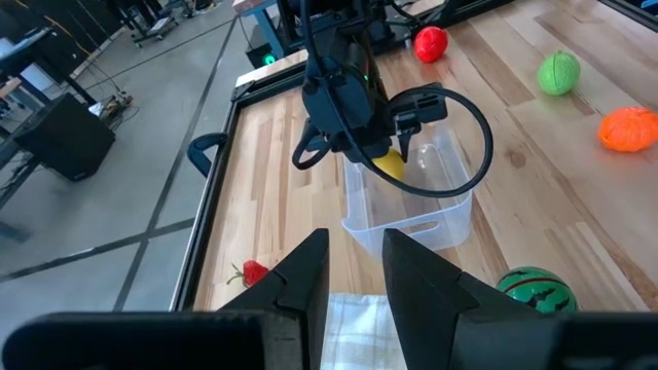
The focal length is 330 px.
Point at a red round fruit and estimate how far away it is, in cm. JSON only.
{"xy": [430, 44], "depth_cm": 62.0}
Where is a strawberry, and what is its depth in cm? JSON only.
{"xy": [252, 272], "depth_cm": 45.7}
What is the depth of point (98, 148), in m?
3.478
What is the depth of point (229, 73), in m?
3.700
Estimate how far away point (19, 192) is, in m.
3.811
